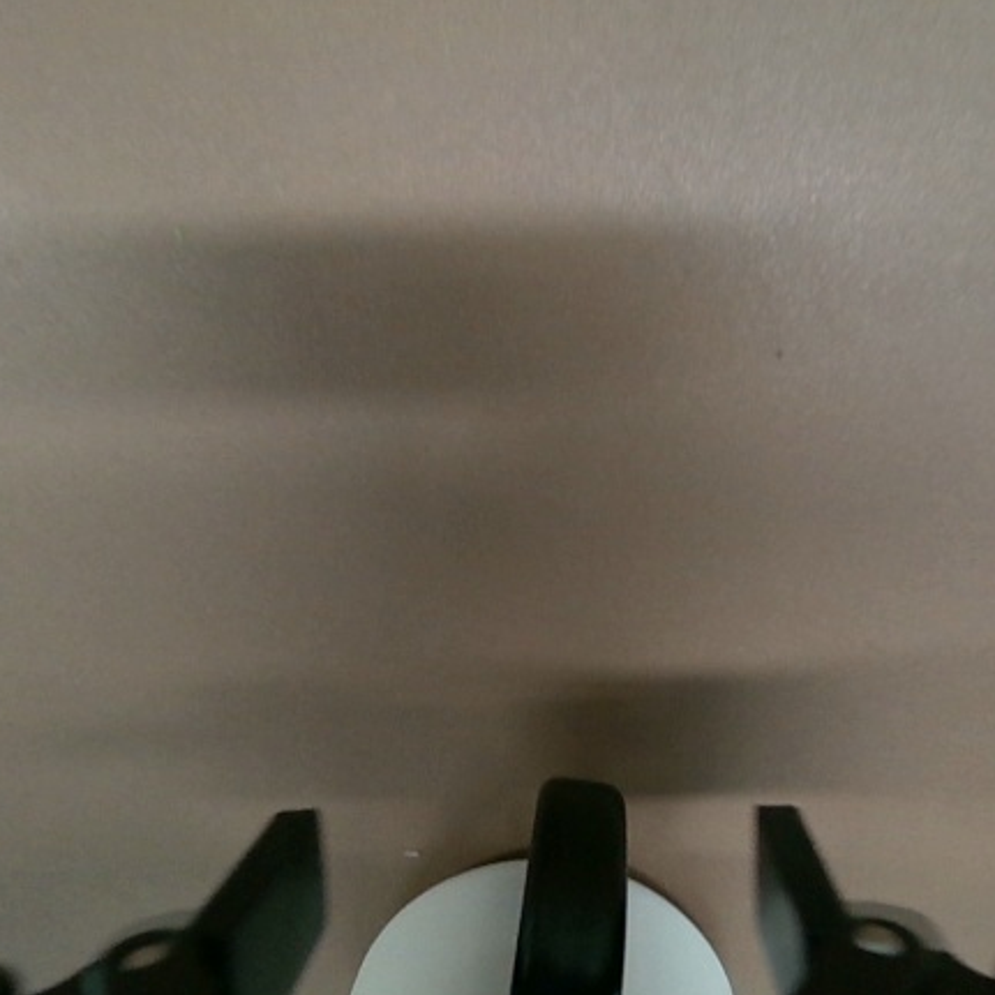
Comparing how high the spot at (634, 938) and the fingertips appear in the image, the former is lower.
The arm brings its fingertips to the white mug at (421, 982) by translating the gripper 24 mm to the left, 36 mm down and 10 mm forward.
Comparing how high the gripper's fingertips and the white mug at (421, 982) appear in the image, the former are higher.
